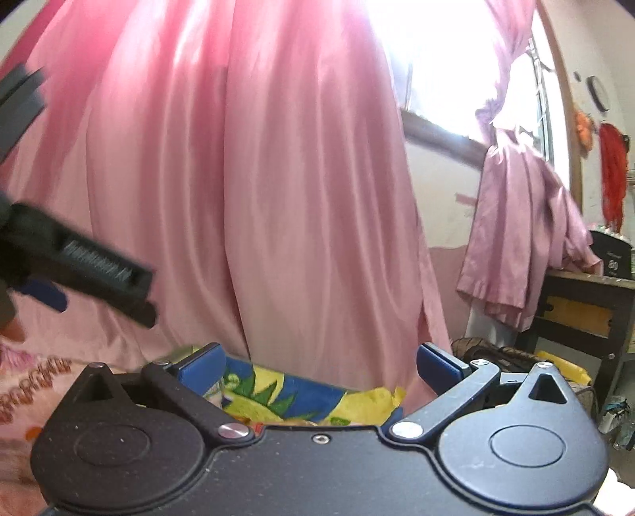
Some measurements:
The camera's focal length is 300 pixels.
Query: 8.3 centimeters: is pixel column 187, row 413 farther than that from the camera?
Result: Nope.
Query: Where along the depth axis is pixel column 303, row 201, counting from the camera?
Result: 45 centimeters.
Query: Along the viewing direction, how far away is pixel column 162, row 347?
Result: 46 centimeters.
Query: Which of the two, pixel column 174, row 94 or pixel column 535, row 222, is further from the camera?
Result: Pixel column 535, row 222.
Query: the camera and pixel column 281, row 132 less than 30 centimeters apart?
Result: Nope.
